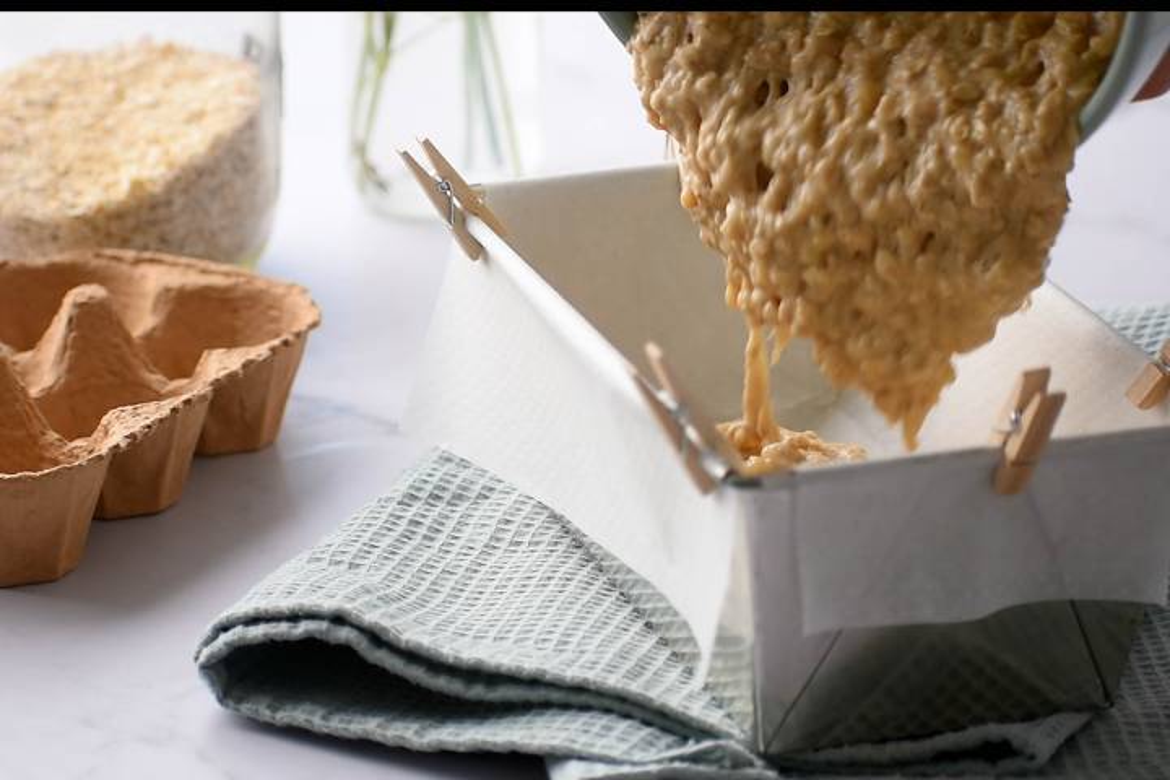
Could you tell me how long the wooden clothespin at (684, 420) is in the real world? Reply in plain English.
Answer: At its longest, the wooden clothespin at (684, 420) measures roughly 0.041 metres.
